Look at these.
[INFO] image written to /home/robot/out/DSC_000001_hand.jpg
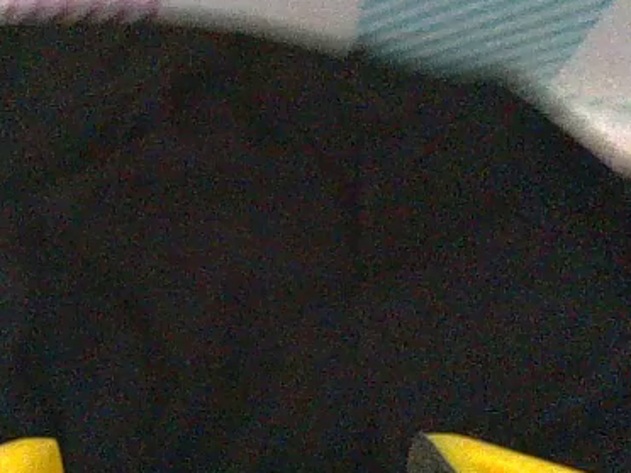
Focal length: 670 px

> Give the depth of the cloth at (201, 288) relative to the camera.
Approx. 27.6 cm
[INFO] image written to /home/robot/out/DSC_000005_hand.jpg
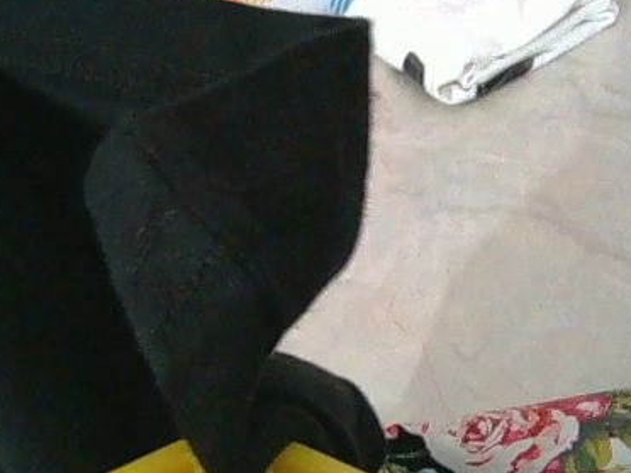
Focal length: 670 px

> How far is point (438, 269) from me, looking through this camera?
Approx. 46.5 cm
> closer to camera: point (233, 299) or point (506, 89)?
Point (233, 299)
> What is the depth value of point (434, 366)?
Approx. 41.5 cm
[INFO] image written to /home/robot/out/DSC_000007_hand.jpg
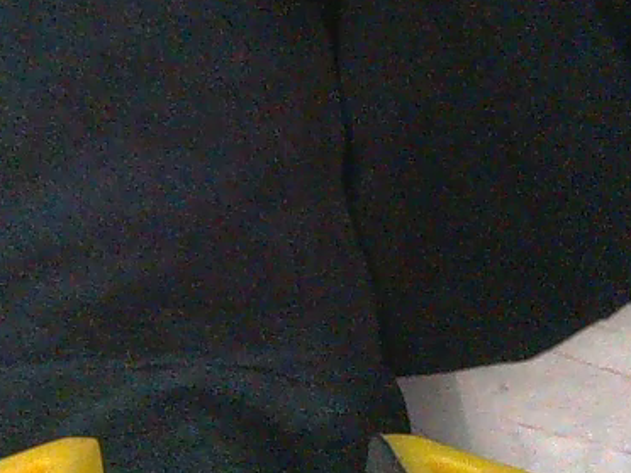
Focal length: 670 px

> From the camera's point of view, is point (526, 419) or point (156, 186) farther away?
Point (526, 419)
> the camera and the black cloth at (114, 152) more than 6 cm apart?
Yes
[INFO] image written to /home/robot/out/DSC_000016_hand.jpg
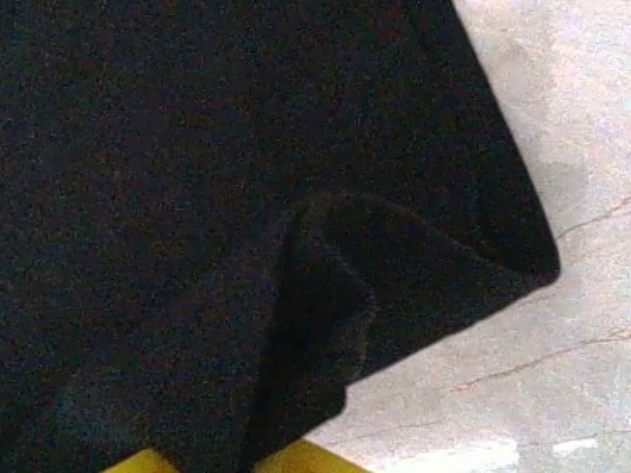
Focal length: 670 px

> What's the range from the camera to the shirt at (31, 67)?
Approx. 16.2 cm
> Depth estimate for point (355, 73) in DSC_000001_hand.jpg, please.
Approx. 30.5 cm
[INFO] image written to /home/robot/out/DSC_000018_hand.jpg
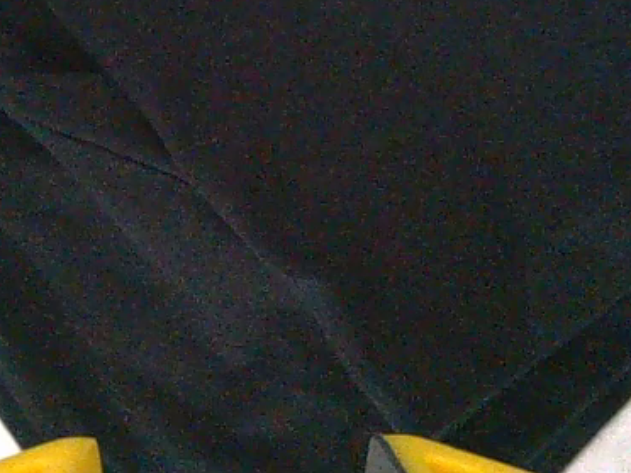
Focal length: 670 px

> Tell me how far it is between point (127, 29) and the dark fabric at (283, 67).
Approx. 6.2 cm
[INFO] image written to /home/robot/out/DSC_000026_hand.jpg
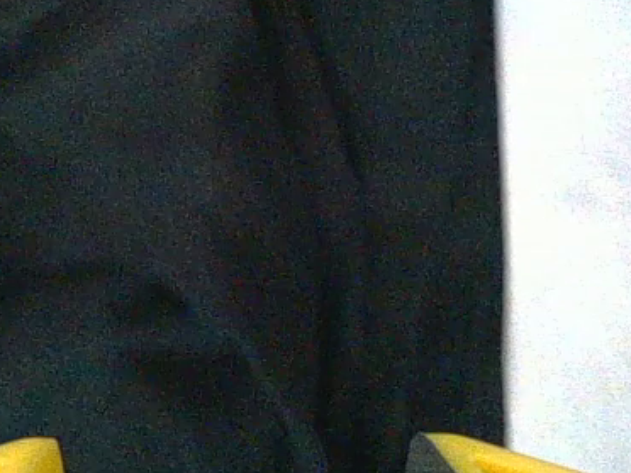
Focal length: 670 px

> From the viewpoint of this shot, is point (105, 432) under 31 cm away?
Yes
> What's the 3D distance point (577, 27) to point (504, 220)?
Approx. 4.8 cm
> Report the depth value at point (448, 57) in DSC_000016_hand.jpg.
Approx. 14.2 cm
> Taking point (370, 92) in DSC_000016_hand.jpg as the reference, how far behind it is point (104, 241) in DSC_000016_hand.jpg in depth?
Approx. 2.2 cm
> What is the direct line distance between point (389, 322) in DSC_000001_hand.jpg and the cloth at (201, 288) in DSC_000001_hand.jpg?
Approx. 7.8 cm
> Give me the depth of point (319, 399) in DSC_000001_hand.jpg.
Approx. 26.7 cm
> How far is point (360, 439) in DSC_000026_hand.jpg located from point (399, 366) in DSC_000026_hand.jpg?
Approx. 1.9 cm
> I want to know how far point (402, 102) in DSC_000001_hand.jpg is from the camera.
Approx. 30.2 cm
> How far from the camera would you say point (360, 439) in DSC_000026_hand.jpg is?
Approx. 15.6 cm
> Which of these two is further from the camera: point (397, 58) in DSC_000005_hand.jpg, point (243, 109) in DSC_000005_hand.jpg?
Point (397, 58) in DSC_000005_hand.jpg
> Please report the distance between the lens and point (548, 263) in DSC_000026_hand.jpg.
Approx. 15.8 cm
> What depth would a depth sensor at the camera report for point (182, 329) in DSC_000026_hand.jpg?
Approx. 15.7 cm
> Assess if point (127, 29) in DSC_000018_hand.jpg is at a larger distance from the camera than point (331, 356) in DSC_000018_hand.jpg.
Yes
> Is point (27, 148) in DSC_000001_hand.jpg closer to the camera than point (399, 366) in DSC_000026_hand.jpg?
No
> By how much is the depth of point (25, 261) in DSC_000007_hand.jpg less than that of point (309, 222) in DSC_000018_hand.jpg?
4.5 cm
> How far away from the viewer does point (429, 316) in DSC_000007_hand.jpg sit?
Approx. 13.8 cm
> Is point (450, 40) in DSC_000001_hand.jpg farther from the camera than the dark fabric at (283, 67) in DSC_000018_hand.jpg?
Yes
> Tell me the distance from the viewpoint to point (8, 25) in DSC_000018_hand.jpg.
Approx. 23.6 cm
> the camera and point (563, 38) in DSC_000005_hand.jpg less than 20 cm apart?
No
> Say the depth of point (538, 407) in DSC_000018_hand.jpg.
Approx. 16.4 cm
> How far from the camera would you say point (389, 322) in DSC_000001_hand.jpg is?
Approx. 27.6 cm
